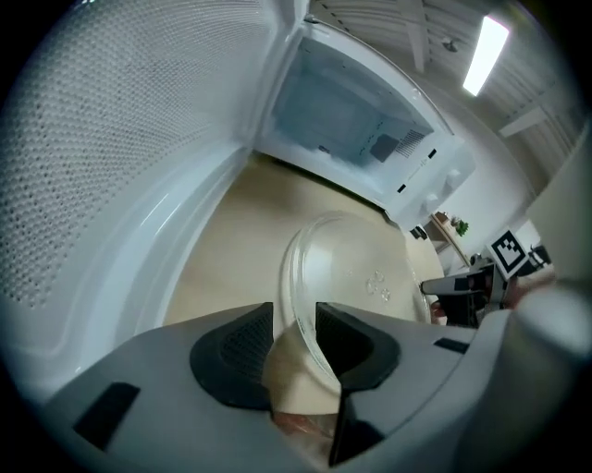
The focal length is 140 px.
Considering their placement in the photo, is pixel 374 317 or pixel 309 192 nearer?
pixel 374 317

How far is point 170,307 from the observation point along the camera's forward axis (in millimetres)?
81

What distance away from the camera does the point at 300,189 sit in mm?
238

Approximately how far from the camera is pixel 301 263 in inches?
5.87

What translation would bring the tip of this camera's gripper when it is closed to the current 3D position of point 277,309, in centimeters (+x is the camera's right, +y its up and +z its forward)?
(-2.3, -1.1, 0.7)

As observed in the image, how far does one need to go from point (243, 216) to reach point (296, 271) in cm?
8.7

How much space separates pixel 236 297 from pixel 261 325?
0.04m

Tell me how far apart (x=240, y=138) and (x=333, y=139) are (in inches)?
16.10

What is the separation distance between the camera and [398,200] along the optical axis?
275mm

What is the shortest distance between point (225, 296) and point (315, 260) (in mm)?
101

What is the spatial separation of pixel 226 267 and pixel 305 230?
10.6cm

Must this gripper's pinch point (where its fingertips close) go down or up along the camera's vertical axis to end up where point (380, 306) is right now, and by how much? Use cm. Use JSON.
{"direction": "down", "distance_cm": 3.7}

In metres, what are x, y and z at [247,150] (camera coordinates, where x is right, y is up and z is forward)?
(-0.073, 0.139, 0.197)

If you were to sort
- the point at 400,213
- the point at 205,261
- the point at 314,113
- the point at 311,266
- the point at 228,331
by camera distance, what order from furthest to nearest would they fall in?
the point at 314,113, the point at 400,213, the point at 311,266, the point at 205,261, the point at 228,331

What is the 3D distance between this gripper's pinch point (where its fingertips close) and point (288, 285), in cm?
2.7

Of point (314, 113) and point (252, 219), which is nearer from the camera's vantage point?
point (252, 219)

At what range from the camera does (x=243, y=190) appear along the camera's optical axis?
0.603 feet

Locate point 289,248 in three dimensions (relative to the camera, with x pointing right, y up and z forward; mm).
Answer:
(-5, -13, 157)

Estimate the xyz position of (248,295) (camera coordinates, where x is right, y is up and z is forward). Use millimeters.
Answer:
(-39, -51, 113)

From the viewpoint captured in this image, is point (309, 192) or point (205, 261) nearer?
point (205, 261)

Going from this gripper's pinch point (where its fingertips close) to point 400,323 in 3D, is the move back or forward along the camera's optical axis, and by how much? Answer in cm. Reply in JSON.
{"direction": "back", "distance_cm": 5.8}

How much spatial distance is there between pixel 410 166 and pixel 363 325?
0.33 m

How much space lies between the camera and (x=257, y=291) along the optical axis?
118mm

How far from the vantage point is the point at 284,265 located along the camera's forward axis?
143mm

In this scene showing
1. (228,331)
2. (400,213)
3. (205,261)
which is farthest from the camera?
(400,213)

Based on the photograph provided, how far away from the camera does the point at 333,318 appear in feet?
0.24

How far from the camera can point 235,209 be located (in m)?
0.16
